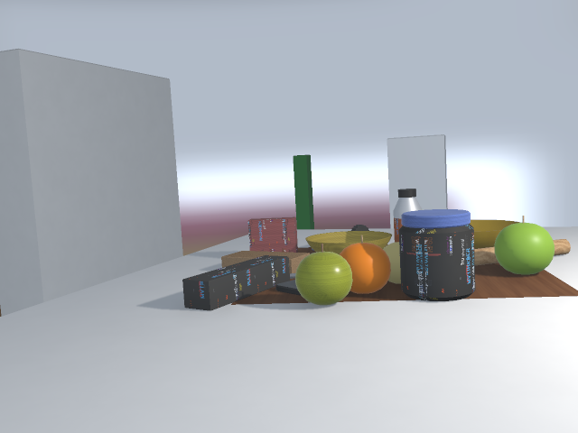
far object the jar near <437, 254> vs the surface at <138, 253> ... surface at <138, 253>
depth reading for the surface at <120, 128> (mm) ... 2117
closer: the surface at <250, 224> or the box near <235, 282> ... box near <235, 282>
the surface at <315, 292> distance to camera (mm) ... 672
